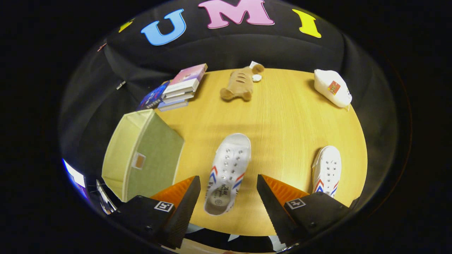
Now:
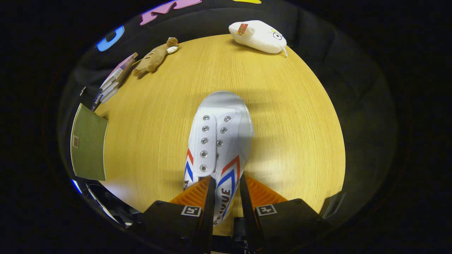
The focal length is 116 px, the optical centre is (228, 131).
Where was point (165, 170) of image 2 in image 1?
hidden
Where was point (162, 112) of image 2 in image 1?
[285, 150]
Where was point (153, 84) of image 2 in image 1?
[259, 116]
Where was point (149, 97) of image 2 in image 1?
[261, 130]
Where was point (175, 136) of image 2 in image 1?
[301, 170]
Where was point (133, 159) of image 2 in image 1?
[248, 189]
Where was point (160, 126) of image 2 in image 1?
[286, 161]
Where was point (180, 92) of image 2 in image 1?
[296, 135]
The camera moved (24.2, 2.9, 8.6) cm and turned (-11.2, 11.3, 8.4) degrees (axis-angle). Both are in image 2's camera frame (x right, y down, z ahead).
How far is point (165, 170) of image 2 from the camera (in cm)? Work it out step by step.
In image 1: hidden, so can't triangulate
Depth by eye ≈ 17.7 cm
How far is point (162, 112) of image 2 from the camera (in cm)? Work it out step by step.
In image 1: (285, 150)
Lens distortion: too large to triangulate
Depth by eye ≈ 22.3 cm
